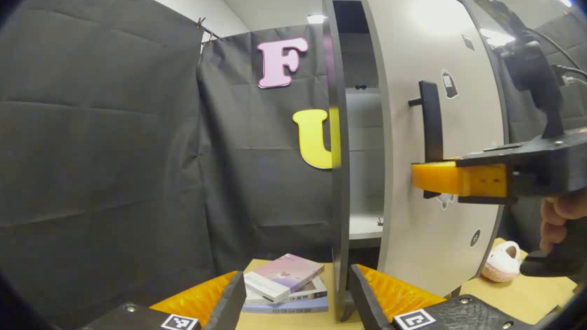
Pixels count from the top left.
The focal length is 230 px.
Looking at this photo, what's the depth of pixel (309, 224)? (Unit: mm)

1146mm

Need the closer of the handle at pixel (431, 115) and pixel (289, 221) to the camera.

the handle at pixel (431, 115)

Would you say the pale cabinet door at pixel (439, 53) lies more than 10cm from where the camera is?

yep

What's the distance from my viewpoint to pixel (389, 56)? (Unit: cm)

31.2cm

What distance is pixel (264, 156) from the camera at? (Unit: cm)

117.4cm

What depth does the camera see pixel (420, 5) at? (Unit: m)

0.292m

